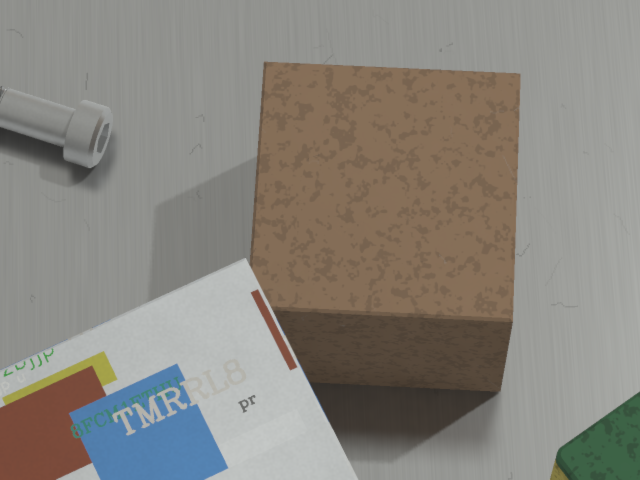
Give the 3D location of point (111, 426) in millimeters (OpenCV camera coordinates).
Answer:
(-45, 40, 556)

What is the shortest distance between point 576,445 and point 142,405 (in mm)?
169

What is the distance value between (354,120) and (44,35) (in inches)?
4.91

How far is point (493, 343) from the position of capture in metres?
0.692

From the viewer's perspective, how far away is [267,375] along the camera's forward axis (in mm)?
559

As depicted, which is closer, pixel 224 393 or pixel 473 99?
pixel 224 393

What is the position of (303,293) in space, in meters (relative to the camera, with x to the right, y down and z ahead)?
(-0.004, 0.014, 0.677)

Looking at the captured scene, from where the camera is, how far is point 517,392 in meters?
0.733

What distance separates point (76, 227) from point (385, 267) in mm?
115

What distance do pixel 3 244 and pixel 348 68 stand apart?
12.2 centimetres

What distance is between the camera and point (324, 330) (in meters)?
0.690

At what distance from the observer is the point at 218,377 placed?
55.9cm

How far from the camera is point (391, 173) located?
689 millimetres

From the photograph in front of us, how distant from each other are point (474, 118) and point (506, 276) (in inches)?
1.81

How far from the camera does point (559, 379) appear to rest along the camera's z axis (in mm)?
734

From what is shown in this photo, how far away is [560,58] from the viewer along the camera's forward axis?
0.769m

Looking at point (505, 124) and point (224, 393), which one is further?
point (505, 124)

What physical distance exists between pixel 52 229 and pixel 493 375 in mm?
137

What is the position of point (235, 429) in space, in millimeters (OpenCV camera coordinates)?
(-18, 41, 555)

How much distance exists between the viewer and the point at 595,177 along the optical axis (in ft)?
2.479
